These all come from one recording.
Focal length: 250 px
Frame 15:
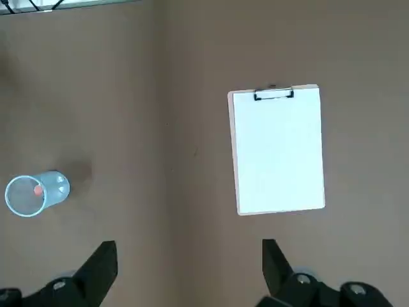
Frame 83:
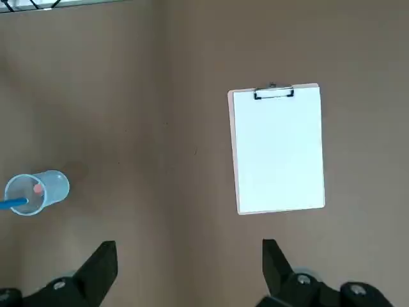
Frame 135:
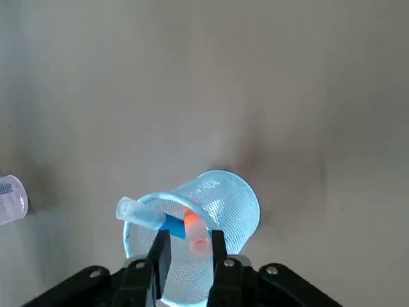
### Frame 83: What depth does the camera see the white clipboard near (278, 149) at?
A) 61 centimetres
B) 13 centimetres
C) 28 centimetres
A

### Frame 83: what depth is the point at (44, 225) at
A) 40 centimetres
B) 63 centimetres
B

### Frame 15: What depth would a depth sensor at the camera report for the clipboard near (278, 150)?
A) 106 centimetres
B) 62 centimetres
B

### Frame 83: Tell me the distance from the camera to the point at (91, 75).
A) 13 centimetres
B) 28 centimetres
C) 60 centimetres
C

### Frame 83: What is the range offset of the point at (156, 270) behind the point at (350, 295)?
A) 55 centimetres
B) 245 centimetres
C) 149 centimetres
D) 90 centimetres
A

